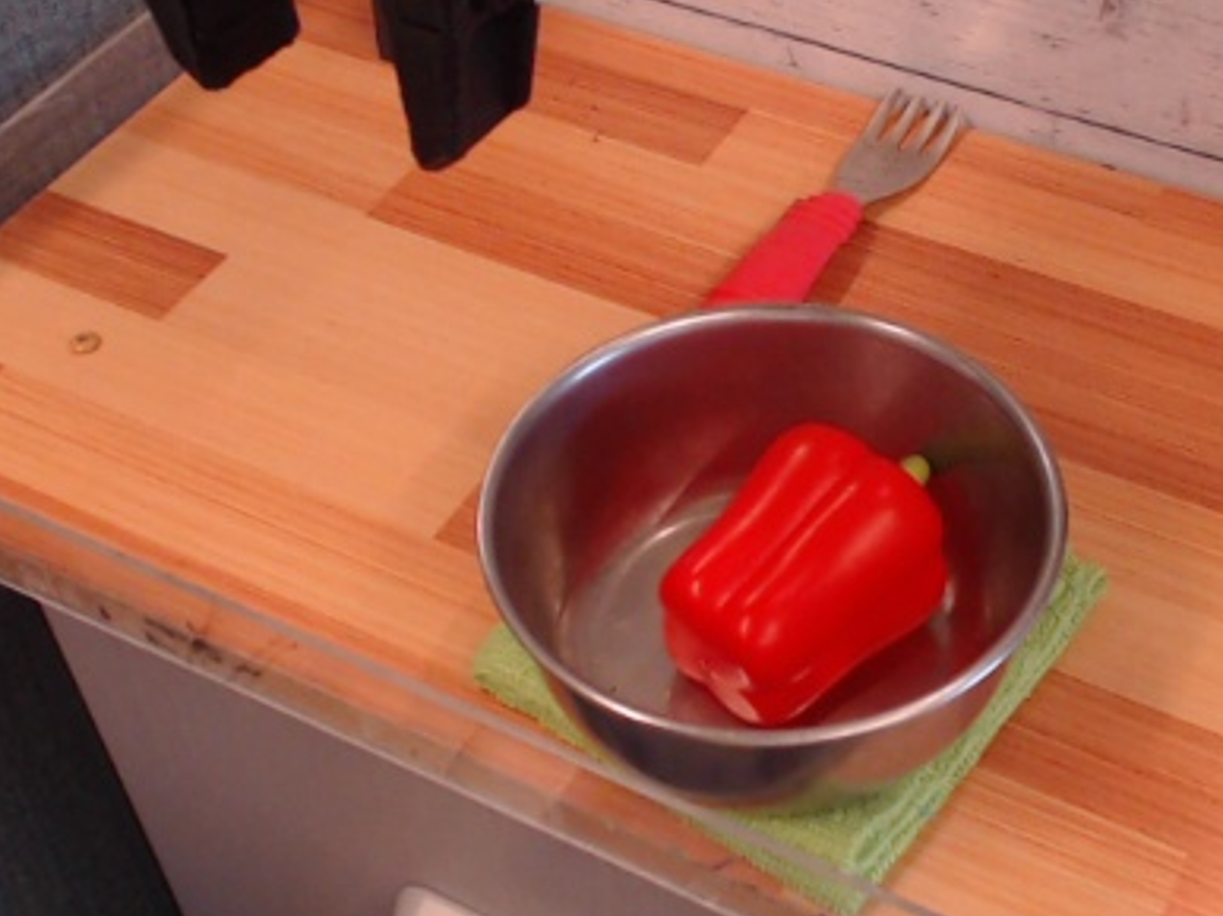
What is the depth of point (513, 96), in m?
0.353
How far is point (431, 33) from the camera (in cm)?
31.9
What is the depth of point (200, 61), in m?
0.362
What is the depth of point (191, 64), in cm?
36.4
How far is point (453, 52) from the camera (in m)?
0.321
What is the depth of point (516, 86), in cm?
35.2
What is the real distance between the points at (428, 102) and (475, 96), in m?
0.014
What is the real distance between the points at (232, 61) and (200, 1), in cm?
1.6
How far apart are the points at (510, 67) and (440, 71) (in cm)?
2.7
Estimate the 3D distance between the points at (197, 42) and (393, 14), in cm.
5.9
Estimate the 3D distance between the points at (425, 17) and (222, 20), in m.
0.067
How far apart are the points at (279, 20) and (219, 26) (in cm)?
1.6
